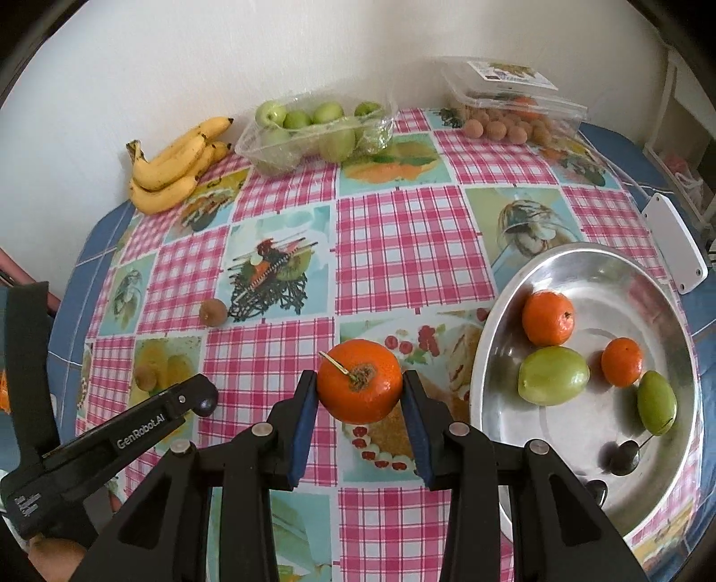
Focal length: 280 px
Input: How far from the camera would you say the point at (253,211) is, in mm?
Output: Somewhere near 274 mm.
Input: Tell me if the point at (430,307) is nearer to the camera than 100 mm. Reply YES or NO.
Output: NO
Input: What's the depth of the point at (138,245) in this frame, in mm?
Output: Its depth is about 317 mm.
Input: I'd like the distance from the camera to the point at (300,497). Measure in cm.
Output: Maybe 15.3 cm.
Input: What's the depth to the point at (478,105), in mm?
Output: Depth: 205 mm.
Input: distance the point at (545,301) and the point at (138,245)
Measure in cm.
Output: The distance is about 49.6 cm.
